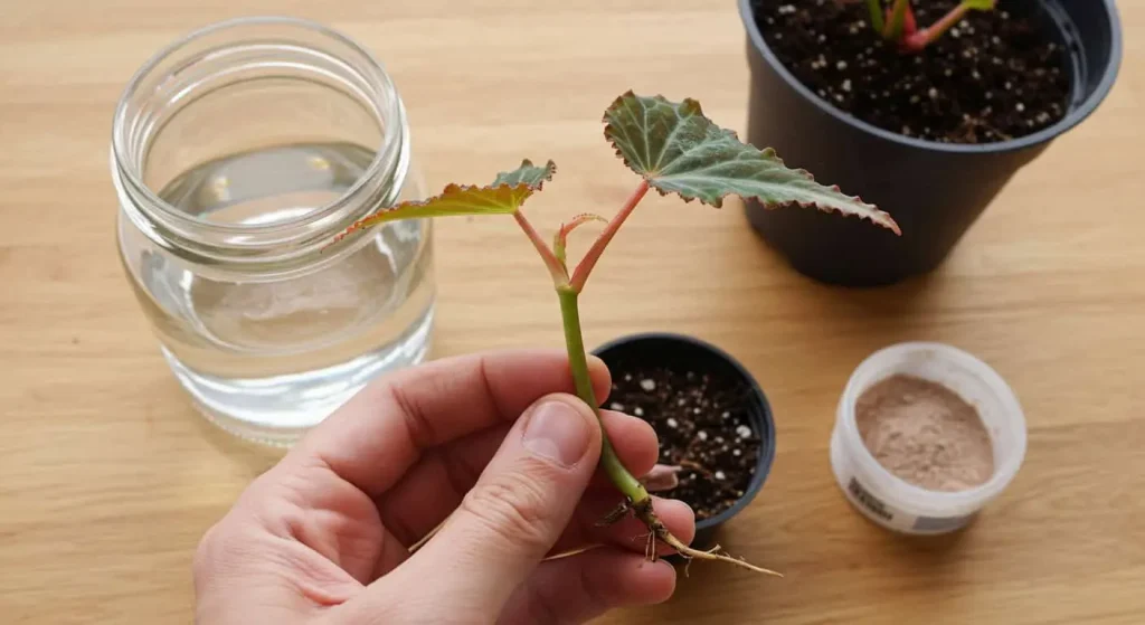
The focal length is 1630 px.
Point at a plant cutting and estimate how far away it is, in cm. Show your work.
Pixel: (664, 170)
Edge pixels: (609, 518), (697, 105)
Apparent size = sqrt((697 - 609)^2 + (518 - 105)^2) = 422 px
Real size ≈ 10.1 cm
Depth = focal length * real size / apparent size = 1630 * 10.1 / 422 = 39.0 cm
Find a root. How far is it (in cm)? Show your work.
Pixel: (681, 547)
Edge pixels: (632, 511), (782, 576)
Apparent size = sqrt((782 - 632)^2 + (576 - 511)^2) = 163 px
Real size ≈ 4.2 cm
Depth = focal length * real size / apparent size = 1630 * 4.2 / 163 = 42.0 cm
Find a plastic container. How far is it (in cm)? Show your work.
Pixel: (712, 367)
Edge pixels: (658, 332), (758, 492)
Apparent size = sqrt((758 - 658)^2 + (492 - 332)^2) = 189 px
Real size ≈ 5.8 cm
Depth = focal length * real size / apparent size = 1630 * 5.8 / 189 = 50.0 cm
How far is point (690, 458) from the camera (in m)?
0.487
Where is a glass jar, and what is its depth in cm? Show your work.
Pixel: (270, 220)
Edge pixels: (235, 20), (303, 429)
Apparent size = sqrt((303 - 235)^2 + (429 - 20)^2) = 415 px
Real size ≈ 12.8 cm
Depth = focal length * real size / apparent size = 1630 * 12.8 / 415 = 50.3 cm
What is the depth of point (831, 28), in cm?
52.1
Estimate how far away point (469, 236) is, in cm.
54.3
